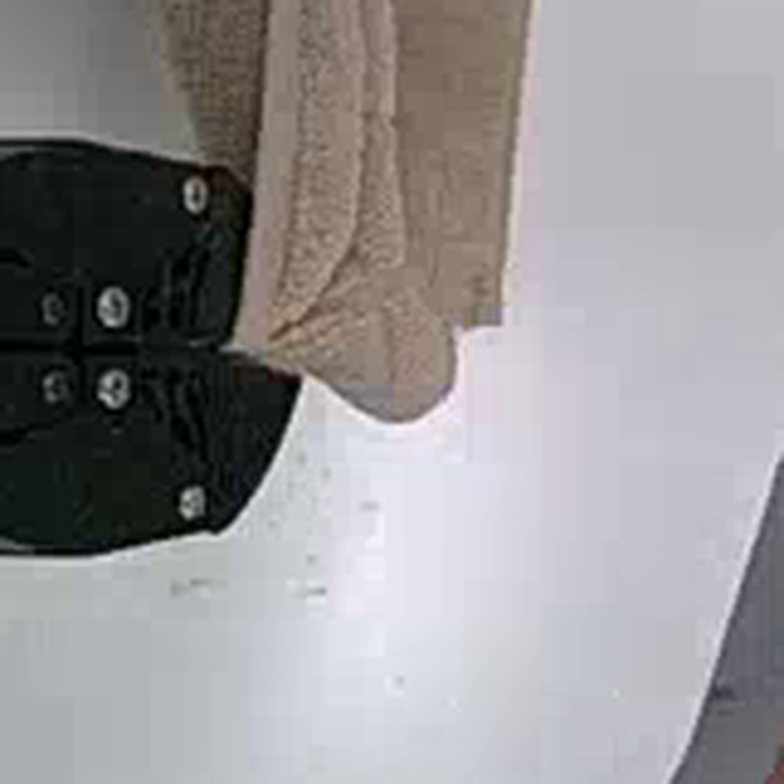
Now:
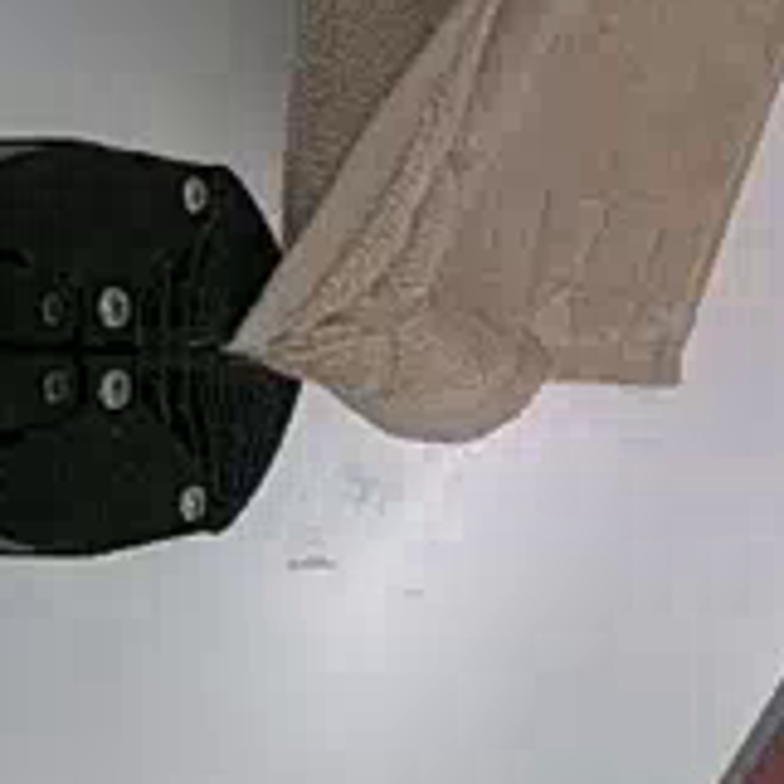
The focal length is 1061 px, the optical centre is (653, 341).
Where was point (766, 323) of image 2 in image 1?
[615, 248]
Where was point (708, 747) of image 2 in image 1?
[681, 675]
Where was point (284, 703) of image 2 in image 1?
[220, 719]
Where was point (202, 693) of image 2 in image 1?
[129, 726]
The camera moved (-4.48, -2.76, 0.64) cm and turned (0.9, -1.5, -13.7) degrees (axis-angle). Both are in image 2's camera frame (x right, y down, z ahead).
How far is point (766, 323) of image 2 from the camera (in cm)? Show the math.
In image 1: (615, 248)
Lens distortion: small
Without the rotation = (615, 248) rotated by (-0.9, 1.5, 13.7) degrees = (664, 262)
Disparity in x = 664 - 766 = -102 px
Pixels from centre = 664 - 653 = 11 px
Depth = (focal length * move right - pixels from centre * move ahead) / disparity = (1061 * (-4.48) - 11 * 0.64) / (-102) = (-4753.28 - 7.04) / (-102) = -4760.32 / (-102) = 46.7 cm
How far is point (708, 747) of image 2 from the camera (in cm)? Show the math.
In image 1: (681, 675)
Lens distortion: small
Without the rotation = (681, 675) rotated by (-0.9, 1.5, 13.7) degrees = (626, 694)
Disparity in x = 626 - 708 = -82 px
Pixels from centre = 626 - 653 = -27 px
Depth = (focal length * move right - pixels from centre * move ahead) / disparity = (1061 * (-4.48) - (-27) * 0.64) / (-82) = (-4753.28 - (-17.28)) / (-82) = -4736 / (-82) = 57.8 cm
